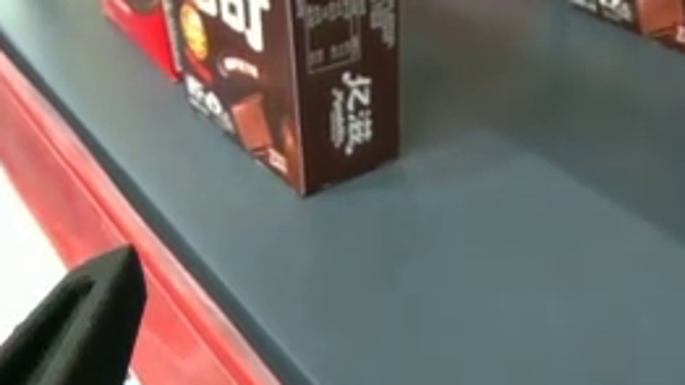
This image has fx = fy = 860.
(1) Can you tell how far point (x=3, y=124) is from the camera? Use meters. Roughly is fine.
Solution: ~0.42 meters
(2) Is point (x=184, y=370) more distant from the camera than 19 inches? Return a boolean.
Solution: false
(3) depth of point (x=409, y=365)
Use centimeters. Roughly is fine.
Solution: ~25 centimeters
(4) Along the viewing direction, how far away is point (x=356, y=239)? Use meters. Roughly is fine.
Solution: ~0.31 meters
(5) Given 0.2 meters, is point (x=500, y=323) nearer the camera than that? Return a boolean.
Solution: false
